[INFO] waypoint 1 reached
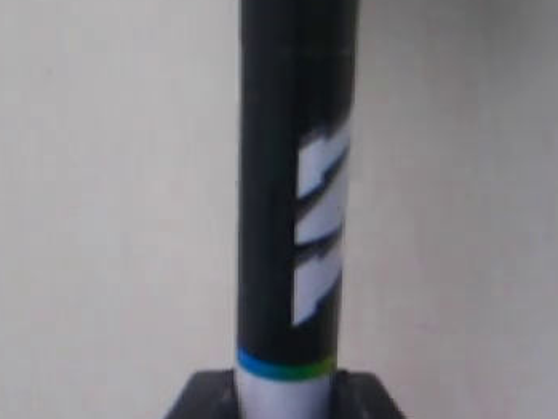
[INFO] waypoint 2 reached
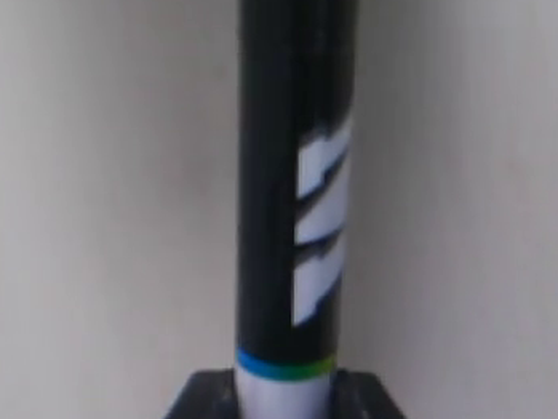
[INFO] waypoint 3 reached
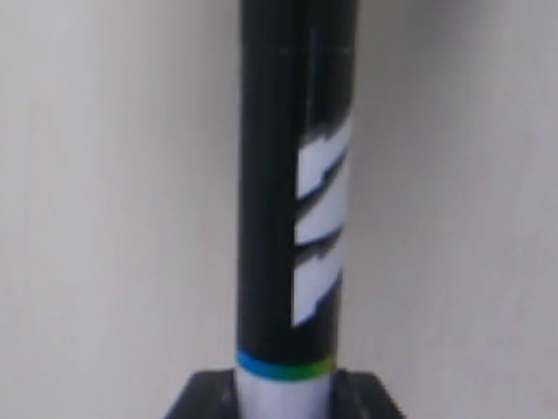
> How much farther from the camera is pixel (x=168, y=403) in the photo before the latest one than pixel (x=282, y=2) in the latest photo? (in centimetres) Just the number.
7.2
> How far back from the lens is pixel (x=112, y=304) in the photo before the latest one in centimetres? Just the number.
15.0
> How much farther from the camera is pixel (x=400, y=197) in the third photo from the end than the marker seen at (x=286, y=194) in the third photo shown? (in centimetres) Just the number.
7.0
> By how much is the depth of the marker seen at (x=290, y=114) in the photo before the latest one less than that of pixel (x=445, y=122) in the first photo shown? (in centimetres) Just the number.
6.7
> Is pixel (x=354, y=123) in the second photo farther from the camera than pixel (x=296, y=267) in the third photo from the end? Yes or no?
Yes.
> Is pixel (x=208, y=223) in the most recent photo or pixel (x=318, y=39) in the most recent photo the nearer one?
pixel (x=318, y=39) in the most recent photo
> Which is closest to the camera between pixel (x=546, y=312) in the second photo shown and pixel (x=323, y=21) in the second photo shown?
pixel (x=323, y=21) in the second photo shown
